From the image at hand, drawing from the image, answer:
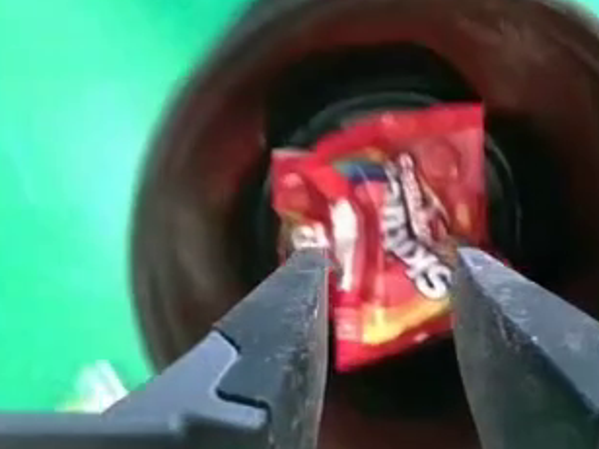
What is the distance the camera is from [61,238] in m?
0.279

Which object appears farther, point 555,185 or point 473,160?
point 473,160

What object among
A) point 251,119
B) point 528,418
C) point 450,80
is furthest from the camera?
point 450,80

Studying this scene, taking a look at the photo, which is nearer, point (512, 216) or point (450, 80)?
point (450, 80)

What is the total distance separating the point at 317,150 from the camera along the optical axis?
0.785 ft

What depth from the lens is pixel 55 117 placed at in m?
0.275

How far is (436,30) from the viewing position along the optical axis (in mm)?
186

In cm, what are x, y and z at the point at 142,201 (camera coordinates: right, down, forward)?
(-3.8, -0.6, 15.8)

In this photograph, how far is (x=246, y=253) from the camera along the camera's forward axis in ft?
0.795

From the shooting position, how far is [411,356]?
0.811ft

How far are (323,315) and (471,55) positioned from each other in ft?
0.457

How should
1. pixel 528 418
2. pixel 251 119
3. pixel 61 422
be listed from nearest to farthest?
pixel 61 422 < pixel 528 418 < pixel 251 119

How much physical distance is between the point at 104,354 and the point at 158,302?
13.2 cm

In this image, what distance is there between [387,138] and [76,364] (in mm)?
163

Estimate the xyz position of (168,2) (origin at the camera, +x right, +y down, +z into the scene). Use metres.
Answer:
(-0.056, -0.095, 0.269)

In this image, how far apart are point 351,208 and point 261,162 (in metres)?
0.040

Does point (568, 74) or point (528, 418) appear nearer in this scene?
point (528, 418)

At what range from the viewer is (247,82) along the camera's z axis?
0.176 metres

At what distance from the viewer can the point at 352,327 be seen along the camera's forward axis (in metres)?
0.230

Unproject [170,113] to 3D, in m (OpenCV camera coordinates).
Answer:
(-0.032, -0.028, 0.159)

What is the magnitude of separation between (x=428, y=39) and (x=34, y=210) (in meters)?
0.182

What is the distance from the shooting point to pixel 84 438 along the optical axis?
36 mm

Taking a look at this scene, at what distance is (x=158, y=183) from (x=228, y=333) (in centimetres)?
9.1
